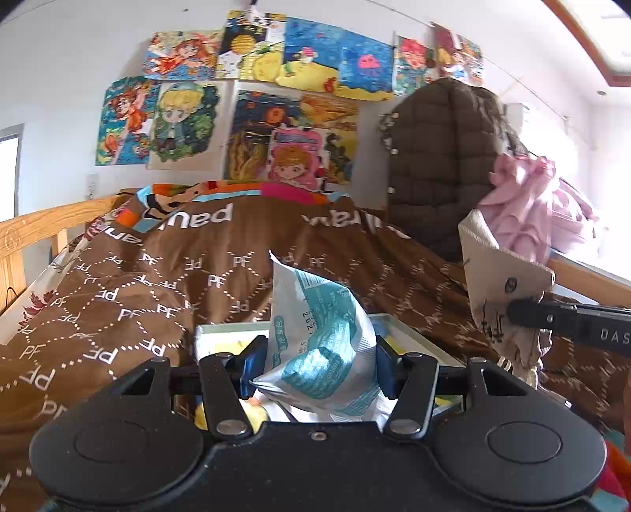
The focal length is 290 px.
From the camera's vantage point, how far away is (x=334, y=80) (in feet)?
3.466

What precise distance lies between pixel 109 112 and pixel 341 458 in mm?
1330

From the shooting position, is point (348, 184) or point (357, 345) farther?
point (348, 184)

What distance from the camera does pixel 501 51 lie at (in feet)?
4.039

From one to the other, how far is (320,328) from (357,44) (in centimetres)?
139.5

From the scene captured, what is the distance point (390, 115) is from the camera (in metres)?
0.974

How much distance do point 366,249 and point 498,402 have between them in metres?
0.655

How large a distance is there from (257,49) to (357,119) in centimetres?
52.7

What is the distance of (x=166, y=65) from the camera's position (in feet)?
2.740

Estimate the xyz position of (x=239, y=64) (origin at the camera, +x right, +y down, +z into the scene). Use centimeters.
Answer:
(-31.9, -82.6, 92.7)

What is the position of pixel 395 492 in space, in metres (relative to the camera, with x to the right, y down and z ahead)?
(0.014, 0.040, 0.041)

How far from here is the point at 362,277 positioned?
65.6 cm

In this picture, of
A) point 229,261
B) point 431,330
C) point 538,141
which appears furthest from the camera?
point 538,141

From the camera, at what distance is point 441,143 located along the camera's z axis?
2.719ft

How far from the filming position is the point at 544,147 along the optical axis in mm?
1346

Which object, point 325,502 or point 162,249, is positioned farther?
point 162,249

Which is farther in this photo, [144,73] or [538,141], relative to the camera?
[538,141]

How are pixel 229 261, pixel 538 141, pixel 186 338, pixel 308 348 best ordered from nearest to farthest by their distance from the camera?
pixel 308 348 → pixel 186 338 → pixel 229 261 → pixel 538 141

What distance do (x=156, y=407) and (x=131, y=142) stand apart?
3.983ft

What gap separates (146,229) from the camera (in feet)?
2.316

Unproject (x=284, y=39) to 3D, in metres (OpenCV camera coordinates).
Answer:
(-0.145, -0.969, 0.944)

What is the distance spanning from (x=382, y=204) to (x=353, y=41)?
79.5 cm

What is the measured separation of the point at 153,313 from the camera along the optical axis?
1.225ft
